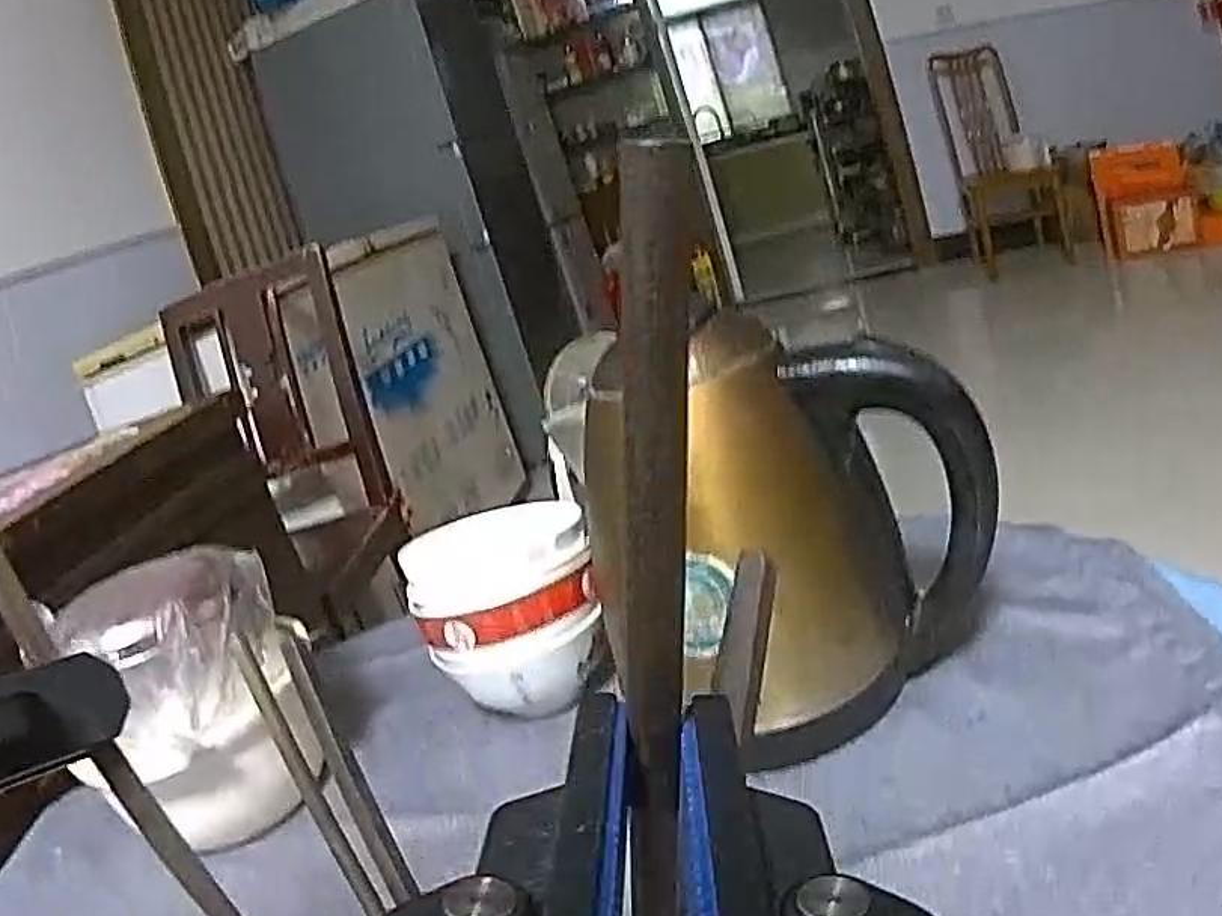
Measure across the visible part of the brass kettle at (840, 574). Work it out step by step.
True size ~ 19.4 cm
Edges: (838, 743), (844, 342)
Apparent size = sqrt((844 - 838)**2 + (743 - 342)**2) = 401 px
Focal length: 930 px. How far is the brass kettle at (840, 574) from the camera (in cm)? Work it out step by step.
Depth = focal length * true size / apparent size = 930 * 19.4 / 401 = 45.0 cm
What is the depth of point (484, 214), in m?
2.796
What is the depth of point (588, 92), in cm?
437.0
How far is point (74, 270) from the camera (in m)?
1.878
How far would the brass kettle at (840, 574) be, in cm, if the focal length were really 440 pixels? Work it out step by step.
Depth = focal length * true size / apparent size = 440 * 19.4 / 401 = 21.3 cm
